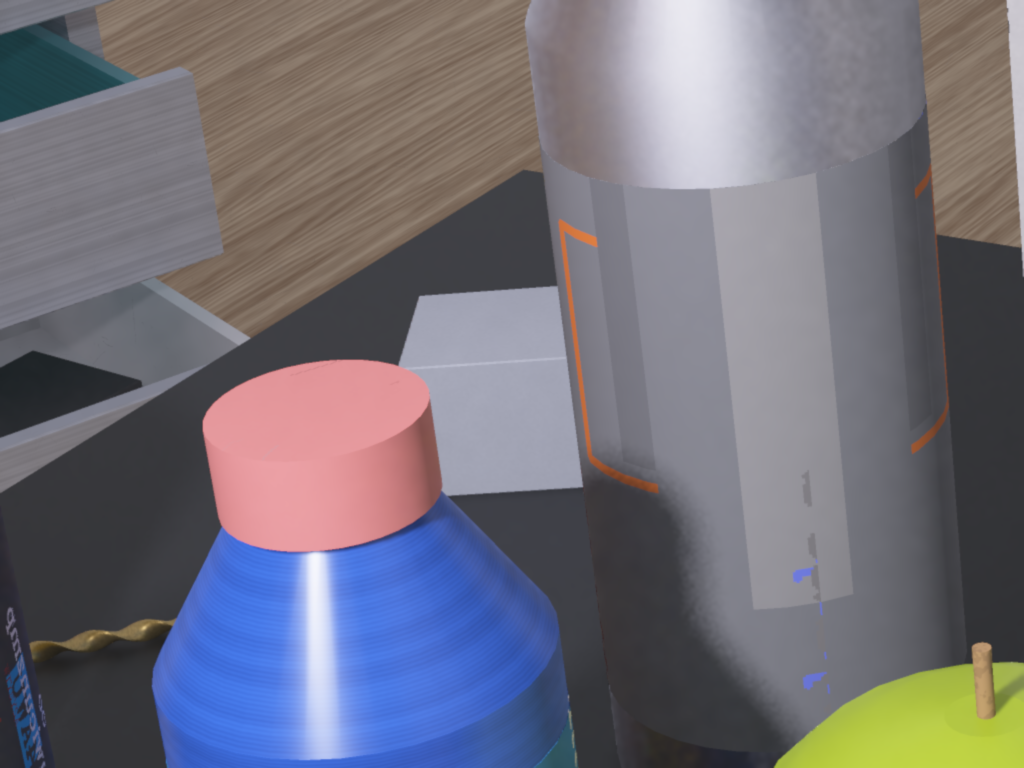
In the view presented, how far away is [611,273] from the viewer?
1.681 ft

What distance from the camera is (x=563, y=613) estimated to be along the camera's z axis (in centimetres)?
62.0

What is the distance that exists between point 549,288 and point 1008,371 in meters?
0.098

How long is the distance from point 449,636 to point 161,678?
0.138ft

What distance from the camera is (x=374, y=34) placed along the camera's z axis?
2935mm

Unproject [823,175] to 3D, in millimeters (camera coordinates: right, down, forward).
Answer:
(47, -31, 499)

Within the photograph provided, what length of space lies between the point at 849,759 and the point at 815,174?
4.01 inches

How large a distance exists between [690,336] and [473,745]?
103 mm

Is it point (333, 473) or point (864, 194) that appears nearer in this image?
point (333, 473)

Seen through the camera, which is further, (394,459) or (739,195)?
(739,195)

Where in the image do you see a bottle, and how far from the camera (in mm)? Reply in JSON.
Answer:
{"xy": [353, 597], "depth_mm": 426}

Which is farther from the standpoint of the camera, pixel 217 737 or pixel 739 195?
pixel 739 195

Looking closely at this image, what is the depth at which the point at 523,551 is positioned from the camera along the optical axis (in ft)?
2.115

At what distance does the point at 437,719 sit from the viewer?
1.396 feet

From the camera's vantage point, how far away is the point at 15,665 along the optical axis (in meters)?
0.417

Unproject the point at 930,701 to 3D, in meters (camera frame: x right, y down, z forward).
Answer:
(0.056, 0.042, 0.441)

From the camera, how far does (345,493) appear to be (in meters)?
0.422

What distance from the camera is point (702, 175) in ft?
1.629
